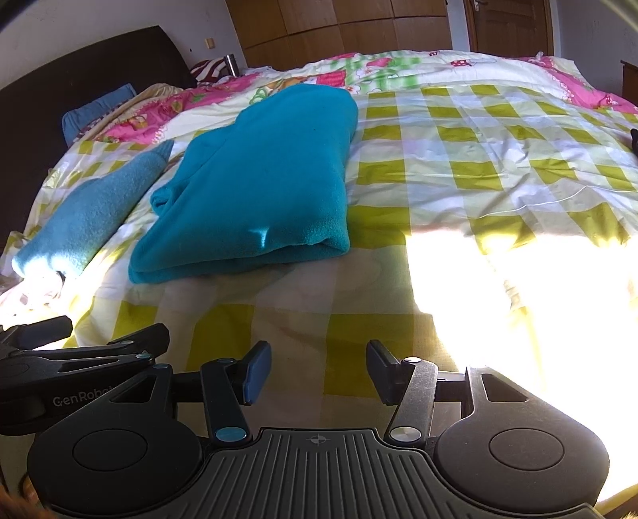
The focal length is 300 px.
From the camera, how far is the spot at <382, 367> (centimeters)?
Roughly 10.4 centimeters.
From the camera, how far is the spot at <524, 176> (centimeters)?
Roughly 27.0 centimeters.
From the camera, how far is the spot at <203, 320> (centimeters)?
Roughly 22.6 centimeters.
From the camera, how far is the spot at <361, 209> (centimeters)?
Roughly 26.5 centimeters.
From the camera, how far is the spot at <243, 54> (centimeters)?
Roughly 197.8 centimeters.
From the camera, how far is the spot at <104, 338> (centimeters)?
Roughly 23.5 centimeters.
